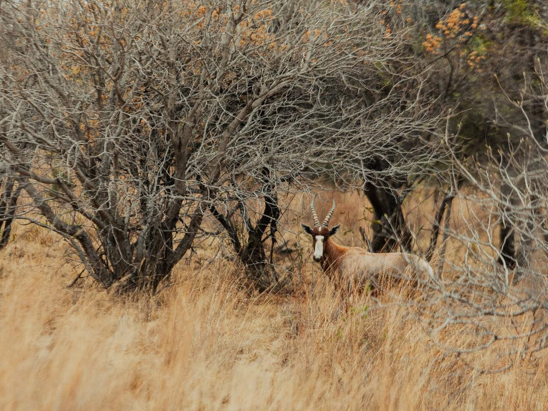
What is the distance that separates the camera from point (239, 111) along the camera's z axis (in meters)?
15.1

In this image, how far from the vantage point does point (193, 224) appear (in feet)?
44.2

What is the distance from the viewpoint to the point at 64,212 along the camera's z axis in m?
12.3

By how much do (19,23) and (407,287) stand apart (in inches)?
221

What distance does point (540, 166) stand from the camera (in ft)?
61.7

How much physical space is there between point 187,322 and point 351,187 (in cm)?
691

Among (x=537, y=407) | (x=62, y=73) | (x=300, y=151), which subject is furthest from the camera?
(x=300, y=151)

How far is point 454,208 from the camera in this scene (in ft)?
114

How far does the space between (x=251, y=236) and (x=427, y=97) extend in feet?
12.2

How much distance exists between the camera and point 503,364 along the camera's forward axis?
31.7ft

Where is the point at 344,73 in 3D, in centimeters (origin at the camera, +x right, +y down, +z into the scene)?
(98, -184, 1660)

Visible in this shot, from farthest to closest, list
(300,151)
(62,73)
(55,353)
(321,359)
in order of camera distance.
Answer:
(300,151) > (62,73) > (321,359) > (55,353)

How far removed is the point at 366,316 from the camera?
465 inches

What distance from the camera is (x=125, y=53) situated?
1146 cm

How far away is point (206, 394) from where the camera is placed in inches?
318

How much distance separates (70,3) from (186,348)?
4.72 metres

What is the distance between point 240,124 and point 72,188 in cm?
239

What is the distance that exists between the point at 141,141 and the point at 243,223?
3460 mm

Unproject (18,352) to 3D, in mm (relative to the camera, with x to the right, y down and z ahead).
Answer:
(-1429, 824, 6751)

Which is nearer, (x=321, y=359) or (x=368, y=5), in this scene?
(x=321, y=359)

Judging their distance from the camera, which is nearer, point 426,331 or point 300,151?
point 426,331

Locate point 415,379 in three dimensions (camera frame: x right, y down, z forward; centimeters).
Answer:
(103, 127, 870)

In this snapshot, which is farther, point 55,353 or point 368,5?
point 368,5
